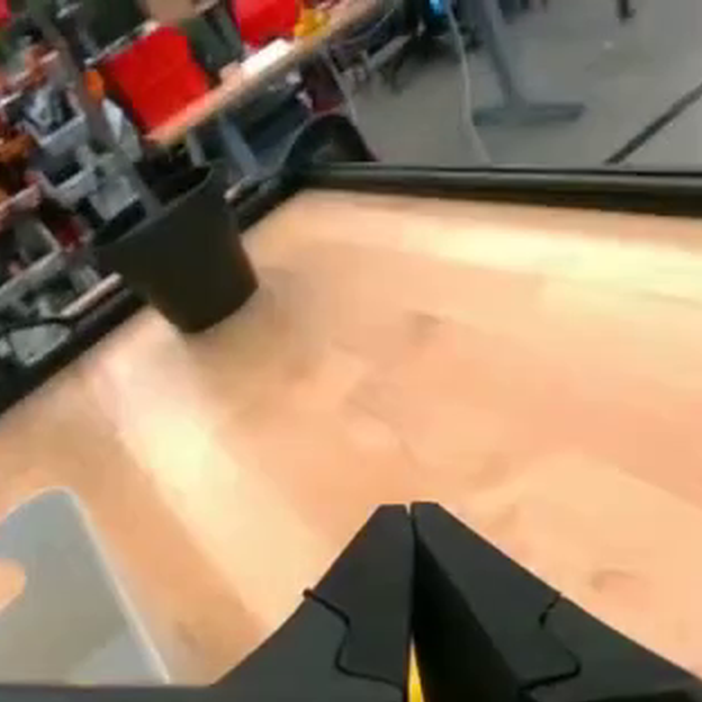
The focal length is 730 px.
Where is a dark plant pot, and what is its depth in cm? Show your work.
Location: (178, 257)
Opposite edges: (127, 282), (237, 227)
Apparent size = √((237 - 127)² + (282 - 227)²) = 123 px
Real size ≈ 9.8 cm
Depth = focal length · real size / apparent size = 730 · 9.8 / 123 = 58.2 cm
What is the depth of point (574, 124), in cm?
287.9
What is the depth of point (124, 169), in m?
2.217
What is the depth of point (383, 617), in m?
0.068
